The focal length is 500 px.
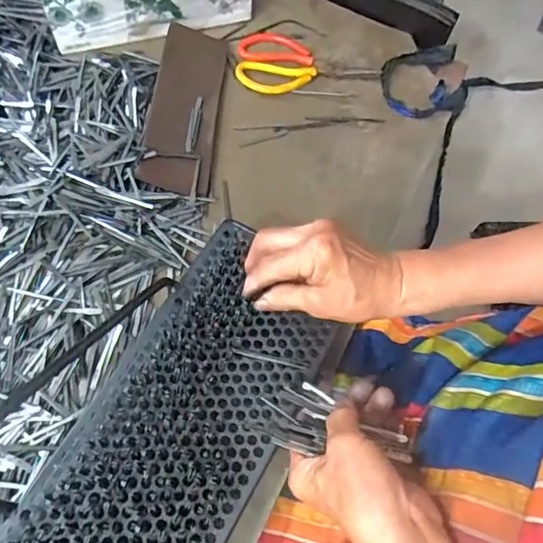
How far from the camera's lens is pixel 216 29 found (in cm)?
69.0

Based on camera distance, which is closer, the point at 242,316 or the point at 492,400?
the point at 492,400

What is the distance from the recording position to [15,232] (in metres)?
0.519

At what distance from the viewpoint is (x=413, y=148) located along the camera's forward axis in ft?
2.024

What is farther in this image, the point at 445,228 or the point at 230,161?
the point at 445,228

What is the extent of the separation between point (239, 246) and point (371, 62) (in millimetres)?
379

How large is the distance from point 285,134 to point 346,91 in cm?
11.0

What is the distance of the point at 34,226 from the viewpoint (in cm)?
52.6

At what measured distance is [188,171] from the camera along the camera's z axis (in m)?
0.570

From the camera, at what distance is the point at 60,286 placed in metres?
0.499

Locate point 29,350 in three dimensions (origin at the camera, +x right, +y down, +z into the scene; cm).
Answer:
(-23.4, 7.6, 45.7)

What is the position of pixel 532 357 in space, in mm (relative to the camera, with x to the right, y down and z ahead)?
(189, 63, 389)

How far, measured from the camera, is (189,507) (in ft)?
1.209

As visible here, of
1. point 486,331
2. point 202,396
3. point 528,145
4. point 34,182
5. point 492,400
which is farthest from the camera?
point 528,145

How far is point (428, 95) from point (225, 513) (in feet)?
1.809

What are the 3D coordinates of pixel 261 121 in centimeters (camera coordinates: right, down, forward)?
(-1.5, -19.0, 63.5)

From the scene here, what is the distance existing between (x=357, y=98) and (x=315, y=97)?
54mm

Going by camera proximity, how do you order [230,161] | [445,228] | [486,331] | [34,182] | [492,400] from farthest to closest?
1. [445,228]
2. [230,161]
3. [34,182]
4. [486,331]
5. [492,400]

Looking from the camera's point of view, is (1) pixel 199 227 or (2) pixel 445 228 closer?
(1) pixel 199 227

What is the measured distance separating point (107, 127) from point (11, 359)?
0.290 metres

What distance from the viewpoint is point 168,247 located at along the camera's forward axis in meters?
0.533

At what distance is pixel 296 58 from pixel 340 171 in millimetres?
192

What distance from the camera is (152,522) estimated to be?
36.0 cm
